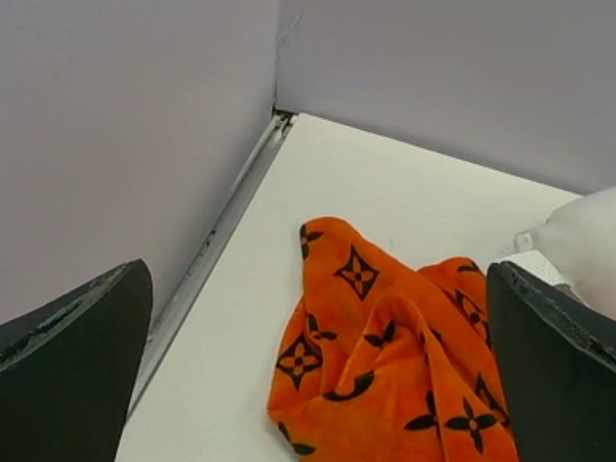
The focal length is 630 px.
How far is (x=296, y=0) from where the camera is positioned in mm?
806

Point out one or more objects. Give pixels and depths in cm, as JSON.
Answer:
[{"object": "pillowcase", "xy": [393, 400], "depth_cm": 57.7}]

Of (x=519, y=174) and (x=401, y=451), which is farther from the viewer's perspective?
(x=519, y=174)

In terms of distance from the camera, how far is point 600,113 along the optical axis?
776mm

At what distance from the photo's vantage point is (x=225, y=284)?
2.436ft

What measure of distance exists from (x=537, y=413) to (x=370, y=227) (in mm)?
701

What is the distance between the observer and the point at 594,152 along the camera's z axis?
2.701 ft

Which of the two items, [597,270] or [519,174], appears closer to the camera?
[597,270]

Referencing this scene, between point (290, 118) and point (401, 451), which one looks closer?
point (401, 451)

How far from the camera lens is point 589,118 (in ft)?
2.576

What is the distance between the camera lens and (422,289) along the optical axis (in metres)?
0.668

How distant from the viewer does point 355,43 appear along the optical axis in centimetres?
82.4

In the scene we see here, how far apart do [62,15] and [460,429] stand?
1.514 ft

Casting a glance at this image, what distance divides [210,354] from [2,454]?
61.1 centimetres

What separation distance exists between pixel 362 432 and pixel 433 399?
72mm

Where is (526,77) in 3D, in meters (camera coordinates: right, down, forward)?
(0.278, -0.195, 0.774)

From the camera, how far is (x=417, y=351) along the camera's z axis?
60.4cm

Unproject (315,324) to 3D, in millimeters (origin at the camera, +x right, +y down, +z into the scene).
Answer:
(10, 102, 699)
